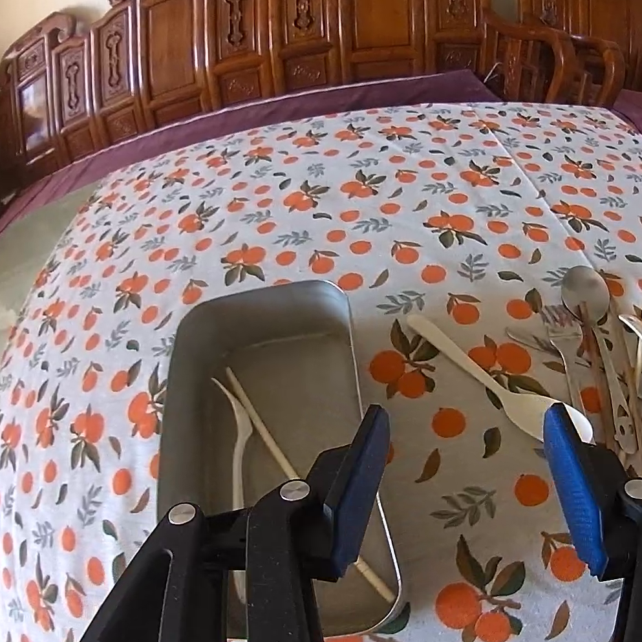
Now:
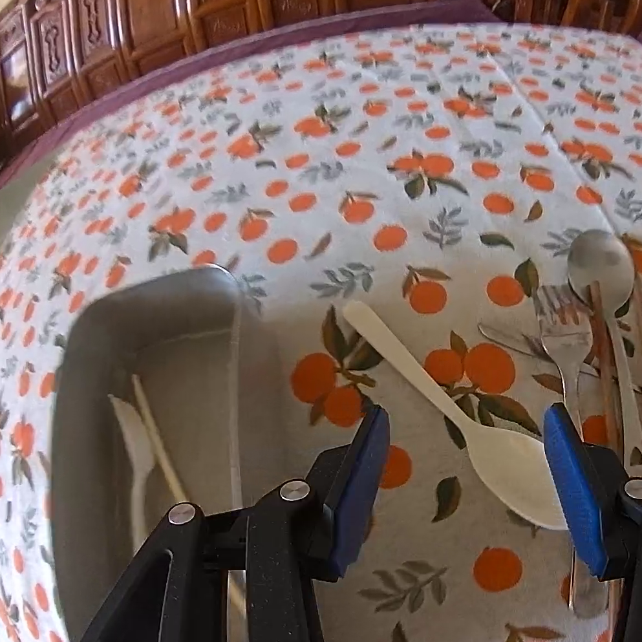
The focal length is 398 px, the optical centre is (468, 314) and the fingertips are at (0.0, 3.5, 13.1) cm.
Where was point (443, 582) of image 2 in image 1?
[493, 501]
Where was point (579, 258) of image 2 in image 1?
[569, 284]
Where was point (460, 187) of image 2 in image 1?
[480, 239]
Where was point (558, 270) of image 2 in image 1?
[555, 295]
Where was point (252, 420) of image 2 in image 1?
[352, 394]
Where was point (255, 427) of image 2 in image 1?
[353, 398]
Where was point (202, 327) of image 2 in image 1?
[296, 332]
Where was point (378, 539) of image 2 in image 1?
[443, 472]
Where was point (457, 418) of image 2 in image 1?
[495, 388]
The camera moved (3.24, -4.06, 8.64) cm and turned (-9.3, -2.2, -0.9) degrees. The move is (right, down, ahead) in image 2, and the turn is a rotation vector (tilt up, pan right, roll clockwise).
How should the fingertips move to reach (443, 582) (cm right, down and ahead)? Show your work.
Match in image 1: (493, 501)
Lens distortion: too large to triangulate
Estimated depth ≈ 14.1 cm
Right of the camera ≈ -1.0 cm
Down from the camera ≈ 11.4 cm
From the fingertips = (right, down, depth) - fingertips = (-1.0, 11.4, 14.1) - (0.0, 3.5, 13.1) = (-1.0, 7.9, 1.0) cm
Is that point where the fingertips would close? no
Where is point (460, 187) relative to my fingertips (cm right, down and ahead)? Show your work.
Match in image 1: (480, 239)
Lens distortion: small
Corrected for the turn = (480, 239) rotated by (9.3, 2.2, 0.9) degrees = (498, 169)
Shift in x = 498 - 460 = 38 px
Pixels from centre = 498 - 468 = 30 px
Depth = (focal length · move right - pixels from centre · move ahead) / shift = (398 · 3.24 - 30 · 8.64) / 38 = (1289.52 - 259.2) / 38 = 1030.32 / 38 = 27.1 cm
Right of the camera ≈ -0.6 cm
Down from the camera ≈ -8.9 cm
From the fingertips = (right, down, depth) - fingertips = (-0.6, -8.9, 27.1) - (0.0, 3.5, 13.1) = (-0.6, -12.4, 14.0) cm
Is that point where the fingertips would close? no
